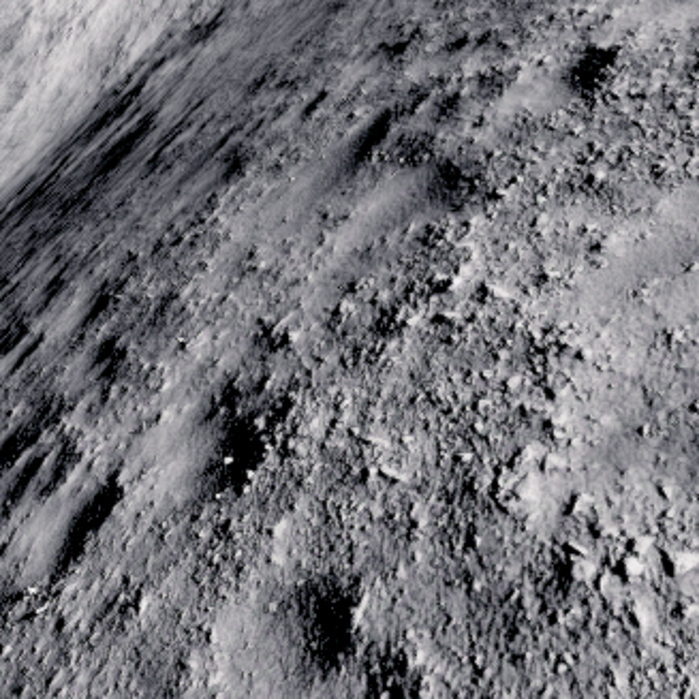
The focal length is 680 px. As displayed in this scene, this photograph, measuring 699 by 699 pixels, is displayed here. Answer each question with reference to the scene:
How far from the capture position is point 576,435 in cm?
236

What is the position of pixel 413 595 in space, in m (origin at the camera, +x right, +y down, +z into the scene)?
(0.22, 0.83, 2.17)

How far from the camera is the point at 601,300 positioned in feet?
9.36

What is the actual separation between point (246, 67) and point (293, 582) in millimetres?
12783

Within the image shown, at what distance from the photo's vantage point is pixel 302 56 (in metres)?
11.0

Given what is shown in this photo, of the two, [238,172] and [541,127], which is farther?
[238,172]

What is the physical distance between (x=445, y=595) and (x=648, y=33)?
4.01 meters

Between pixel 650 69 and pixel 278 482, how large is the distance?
3.21 m

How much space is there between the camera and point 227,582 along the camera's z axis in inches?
107

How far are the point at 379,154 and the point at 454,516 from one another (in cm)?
386

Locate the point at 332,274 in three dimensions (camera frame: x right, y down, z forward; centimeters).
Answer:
(-10, -43, 444)

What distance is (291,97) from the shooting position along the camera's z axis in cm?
922

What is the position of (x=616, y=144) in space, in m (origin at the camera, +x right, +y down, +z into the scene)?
(1.40, -1.03, 3.77)

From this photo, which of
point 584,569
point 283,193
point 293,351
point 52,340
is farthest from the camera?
point 52,340

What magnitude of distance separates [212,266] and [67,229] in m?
7.32

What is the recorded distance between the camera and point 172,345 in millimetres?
5045

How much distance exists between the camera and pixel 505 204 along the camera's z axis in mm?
3907

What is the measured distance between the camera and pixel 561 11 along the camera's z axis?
5.78 meters

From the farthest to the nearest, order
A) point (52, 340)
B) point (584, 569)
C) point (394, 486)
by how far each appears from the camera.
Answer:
point (52, 340)
point (394, 486)
point (584, 569)

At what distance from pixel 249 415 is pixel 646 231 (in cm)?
211

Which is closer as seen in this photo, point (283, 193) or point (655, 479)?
point (655, 479)

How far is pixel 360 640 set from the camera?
2.14 metres
